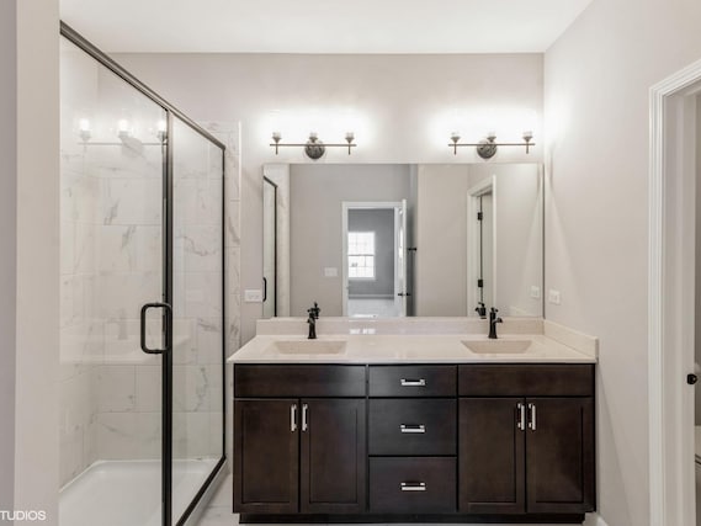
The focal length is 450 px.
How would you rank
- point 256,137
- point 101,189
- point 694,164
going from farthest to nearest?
point 256,137 > point 101,189 > point 694,164

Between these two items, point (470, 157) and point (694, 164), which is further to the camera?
point (470, 157)

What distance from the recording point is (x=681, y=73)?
1.71m

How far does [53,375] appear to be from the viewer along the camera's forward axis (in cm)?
78

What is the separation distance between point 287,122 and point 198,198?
31.4 inches

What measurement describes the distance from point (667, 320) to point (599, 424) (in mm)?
779

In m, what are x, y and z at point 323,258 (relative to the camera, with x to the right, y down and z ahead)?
(-0.18, -0.03, 3.00)

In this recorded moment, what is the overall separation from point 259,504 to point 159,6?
8.71 ft

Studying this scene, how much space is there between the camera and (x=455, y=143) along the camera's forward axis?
9.78ft

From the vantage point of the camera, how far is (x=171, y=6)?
7.79ft

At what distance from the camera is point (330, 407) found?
234cm

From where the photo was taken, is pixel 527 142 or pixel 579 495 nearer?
pixel 579 495

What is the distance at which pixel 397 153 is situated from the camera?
300 cm

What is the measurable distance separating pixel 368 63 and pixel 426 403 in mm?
2138

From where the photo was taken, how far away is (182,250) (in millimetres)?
2422

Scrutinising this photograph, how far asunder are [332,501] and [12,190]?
216cm

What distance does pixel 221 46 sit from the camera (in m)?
2.84

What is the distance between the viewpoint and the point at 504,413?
2.35 metres

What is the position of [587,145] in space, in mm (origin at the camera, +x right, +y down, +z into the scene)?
(1249, -619, 2424)

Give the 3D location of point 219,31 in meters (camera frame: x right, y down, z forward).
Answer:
(-0.77, -1.37, 2.65)

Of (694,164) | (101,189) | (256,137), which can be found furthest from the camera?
(256,137)

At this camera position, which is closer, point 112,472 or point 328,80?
point 112,472

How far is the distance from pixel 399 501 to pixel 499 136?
2.29 m
